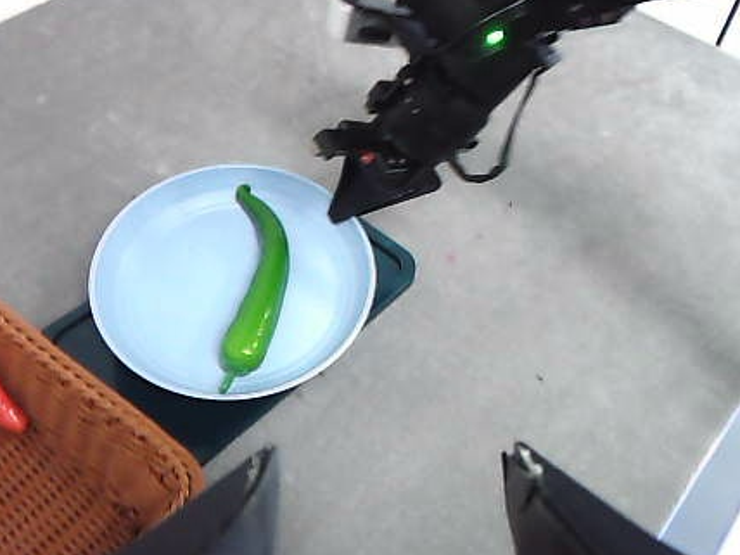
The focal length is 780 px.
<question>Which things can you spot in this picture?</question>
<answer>Peppers, plate, dark board, basket, robot arm, gripper</answer>
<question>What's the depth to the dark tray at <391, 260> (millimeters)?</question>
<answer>Depth: 656 mm.</answer>
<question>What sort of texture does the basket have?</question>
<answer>It has a woven, wicker-like texture with a braided-looking rim.</answer>
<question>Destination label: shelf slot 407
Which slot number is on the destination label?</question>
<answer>Slot 407</answer>
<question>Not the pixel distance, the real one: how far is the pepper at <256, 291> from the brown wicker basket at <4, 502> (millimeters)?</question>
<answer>Approximately 220 mm.</answer>
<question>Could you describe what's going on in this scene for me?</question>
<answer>A long green pepper lies on a pale blue plate, which sits on a dark board on a grey surface. A black robotic arm reaches in from the top with its tip near the plate's rim. A brown basket holding something red is partly visible at the left.</answer>
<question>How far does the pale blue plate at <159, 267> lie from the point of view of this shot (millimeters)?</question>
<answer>Somewhere near 635 mm.</answer>
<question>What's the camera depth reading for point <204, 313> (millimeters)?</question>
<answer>Roughly 609 mm from the viewpoint.</answer>
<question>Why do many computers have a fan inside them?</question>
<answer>The fan moves air through the computer to keep its parts from overheating.</answer>
